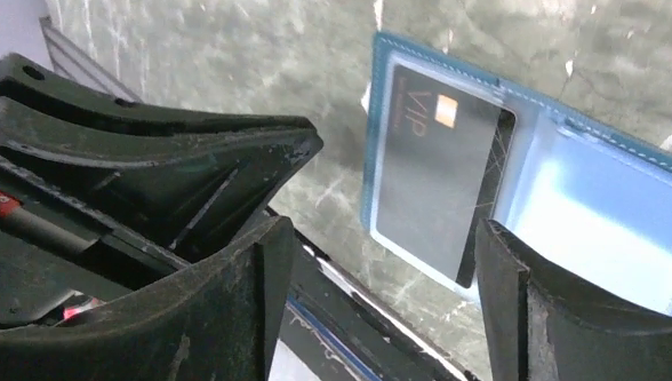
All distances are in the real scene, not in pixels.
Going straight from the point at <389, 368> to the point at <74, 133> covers 21.2 cm.
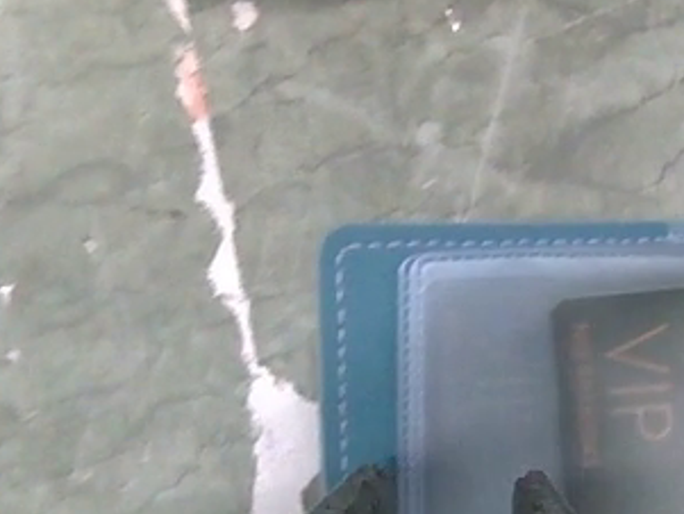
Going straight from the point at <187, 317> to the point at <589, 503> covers 7.4 cm.
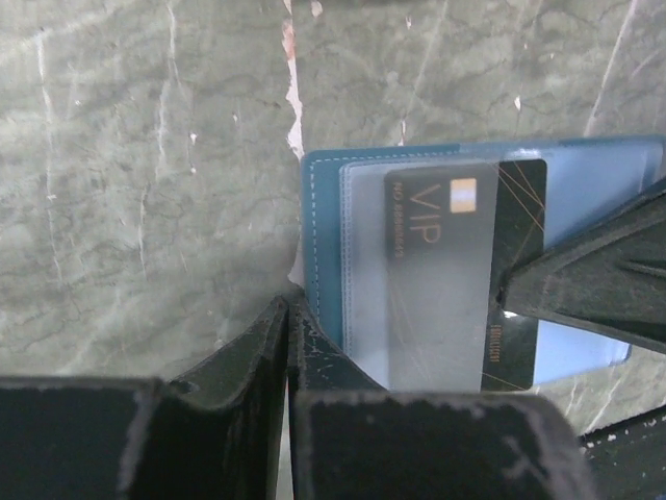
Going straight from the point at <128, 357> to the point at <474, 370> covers 13.0 cm.
